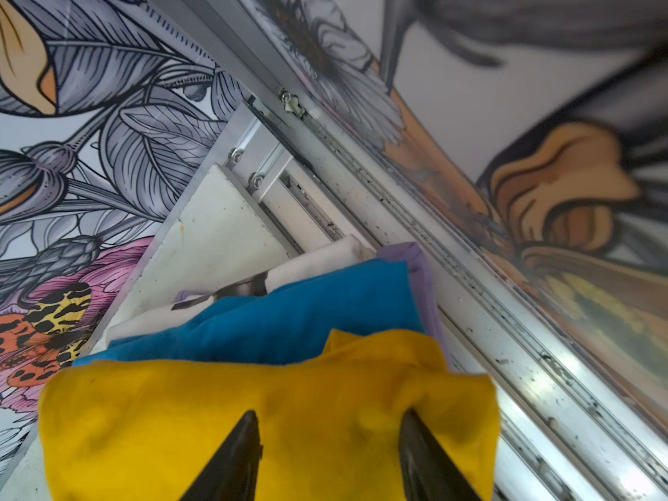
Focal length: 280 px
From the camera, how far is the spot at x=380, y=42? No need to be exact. 0.08 meters.
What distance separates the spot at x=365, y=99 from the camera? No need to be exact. 0.13 meters.
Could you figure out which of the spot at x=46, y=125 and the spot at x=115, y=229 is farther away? The spot at x=115, y=229.
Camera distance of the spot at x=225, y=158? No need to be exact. 0.24 meters.
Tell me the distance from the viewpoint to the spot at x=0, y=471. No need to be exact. 0.35 meters.
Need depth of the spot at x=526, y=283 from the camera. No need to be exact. 0.16 meters.
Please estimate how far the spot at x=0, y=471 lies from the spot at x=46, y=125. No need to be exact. 0.48 meters.
